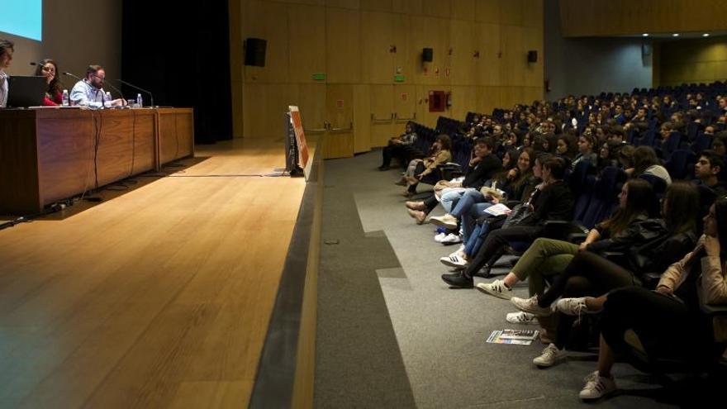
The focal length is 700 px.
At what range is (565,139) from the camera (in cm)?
679

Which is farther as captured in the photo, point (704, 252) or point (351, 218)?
point (351, 218)

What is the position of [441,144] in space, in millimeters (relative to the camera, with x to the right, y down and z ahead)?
(940, -727, 8477)

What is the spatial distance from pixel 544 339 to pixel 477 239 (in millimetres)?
1557

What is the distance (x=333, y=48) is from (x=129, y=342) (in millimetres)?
12855

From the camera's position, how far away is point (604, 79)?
22.3m

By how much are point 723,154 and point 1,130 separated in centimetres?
521

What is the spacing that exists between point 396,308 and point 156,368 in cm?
256

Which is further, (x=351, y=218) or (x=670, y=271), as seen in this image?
(x=351, y=218)

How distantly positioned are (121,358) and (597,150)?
572 centimetres

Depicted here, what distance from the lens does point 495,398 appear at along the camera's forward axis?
3.03m

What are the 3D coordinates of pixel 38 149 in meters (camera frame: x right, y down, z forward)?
(-1.86, -0.32, 4.02)

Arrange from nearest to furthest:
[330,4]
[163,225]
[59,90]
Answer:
1. [163,225]
2. [59,90]
3. [330,4]

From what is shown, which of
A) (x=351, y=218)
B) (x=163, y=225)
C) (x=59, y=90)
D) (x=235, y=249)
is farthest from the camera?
(x=351, y=218)

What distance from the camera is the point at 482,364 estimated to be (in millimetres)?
3428

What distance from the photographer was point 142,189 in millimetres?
5527

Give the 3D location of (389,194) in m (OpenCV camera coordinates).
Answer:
(0.35, -0.13, 9.49)

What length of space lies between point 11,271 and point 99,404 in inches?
61.6

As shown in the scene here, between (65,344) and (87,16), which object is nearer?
(65,344)

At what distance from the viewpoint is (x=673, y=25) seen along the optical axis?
19.8 meters

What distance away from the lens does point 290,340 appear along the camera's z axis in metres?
2.02

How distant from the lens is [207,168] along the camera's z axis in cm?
711

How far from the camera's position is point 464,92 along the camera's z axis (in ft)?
57.2
